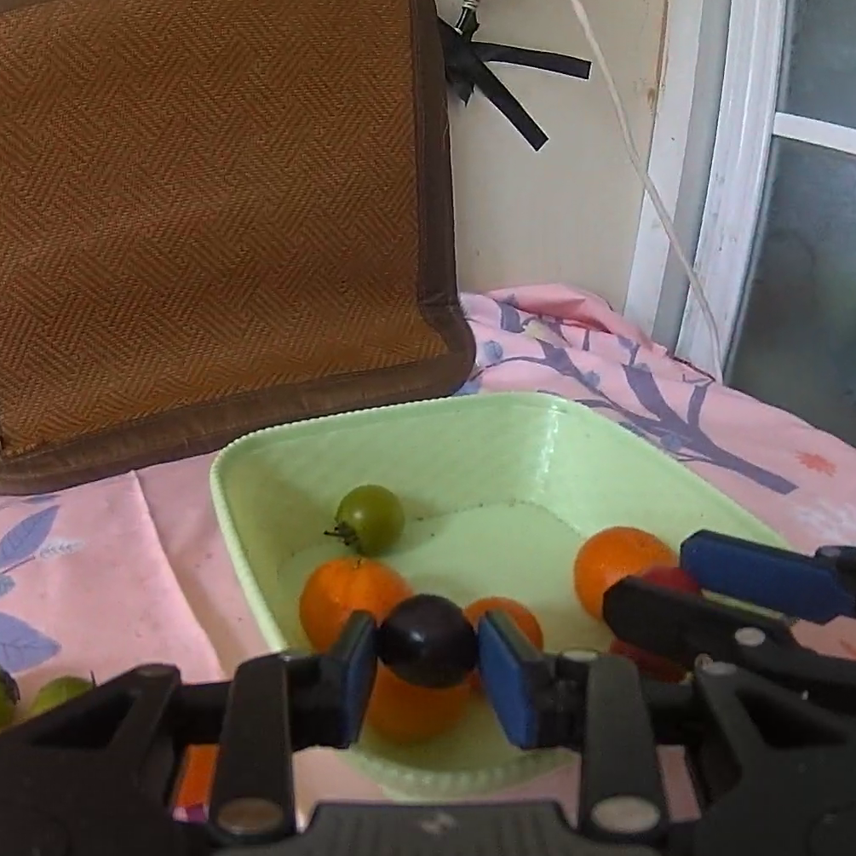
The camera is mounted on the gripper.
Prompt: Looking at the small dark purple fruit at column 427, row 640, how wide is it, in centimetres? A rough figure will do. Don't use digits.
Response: Two centimetres.

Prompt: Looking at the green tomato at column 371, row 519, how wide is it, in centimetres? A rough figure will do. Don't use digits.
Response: Three centimetres.

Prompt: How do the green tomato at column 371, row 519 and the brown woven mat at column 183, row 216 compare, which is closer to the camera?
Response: The green tomato.

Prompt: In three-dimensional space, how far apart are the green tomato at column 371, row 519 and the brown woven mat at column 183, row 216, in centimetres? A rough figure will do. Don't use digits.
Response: Twenty-four centimetres.

